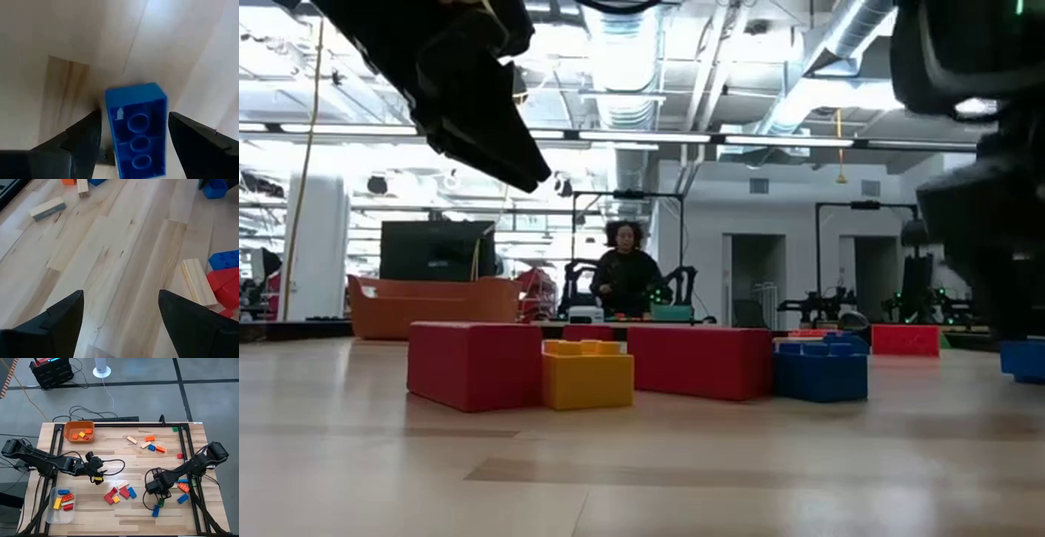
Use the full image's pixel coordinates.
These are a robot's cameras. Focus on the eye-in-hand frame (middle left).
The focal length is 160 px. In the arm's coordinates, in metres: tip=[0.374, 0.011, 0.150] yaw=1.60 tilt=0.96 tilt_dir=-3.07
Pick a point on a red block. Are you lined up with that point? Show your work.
Red block: at (236, 284)
Going straight down, the gripper lands at: (120, 340)
Offset right in the image ≈ 0.158 m
Offset up in the image ≈ 0.059 m
Image right, in the arm's axes = (cos(yaw), sin(yaw)) = (cos(1.60), sin(1.60)) = (-0.029, 1.000)
Image up, in the arm's axes = (-sin(yaw), cos(yaw)) = (-1.000, -0.029)
Move = offset right × image right + offset up × image up = 0.158 × (-0.029, 1.000) + 0.059 × (-1.000, -0.029) = (-0.064, 0.156) m
Goal = tip + move = (0.374, 0.011) + (-0.064, 0.156) = (0.310, 0.167) m
Length of the move = √((-0.064)² + 0.156²) = 0.169 m
Lined up (within 0.02 m)? 0.169 ≥ 0.02, so no
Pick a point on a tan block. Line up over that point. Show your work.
Tan block: at (198, 282)
Going straight down, the gripper lands at: (120, 340)
Offset right in the image ≈ 0.118 m
Offset up in the image ≈ 0.074 m
Image right, in the arm's axes = (cos(yaw), sin(yaw)) = (cos(1.60), sin(1.60)) = (-0.029, 1.000)
Image up, in the arm's axes = (-sin(yaw), cos(yaw)) = (-1.000, -0.029)
Move = offset right × image right + offset up × image up = 0.118 × (-0.029, 1.000) + 0.074 × (-1.000, -0.029) = (-0.077, 0.116) m
Goal = tip + move = (0.374, 0.011) + (-0.077, 0.116) = (0.297, 0.127) m
Length of the move = √((-0.077)² + 0.116²) = 0.139 m
Lined up already (within 0.02 m)? 0.139 ≥ 0.02, so no
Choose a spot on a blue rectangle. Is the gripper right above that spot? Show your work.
Blue rectangle: at (236, 258)
Going straight down, the gripper lands at: (120, 340)
Offset right in the image ≈ 0.179 m
Offset up in the image ≈ 0.104 m
Image right, in the arm's axes = (cos(yaw), sin(yaw)) = (cos(1.60), sin(1.60)) = (-0.029, 1.000)
Image up, in the arm's axes = (-sin(yaw), cos(yaw)) = (-1.000, -0.029)
Move = offset right × image right + offset up × image up = 0.179 × (-0.029, 1.000) + 0.104 × (-1.000, -0.029) = (-0.109, 0.176) m
Goal = tip + move = (0.374, 0.011) + (-0.109, 0.176) = (0.265, 0.187) m
Length of the move = √((-0.109)² + 0.176²) = 0.207 m
Lined up (within 0.02 m)? 0.207 ≥ 0.02, so no
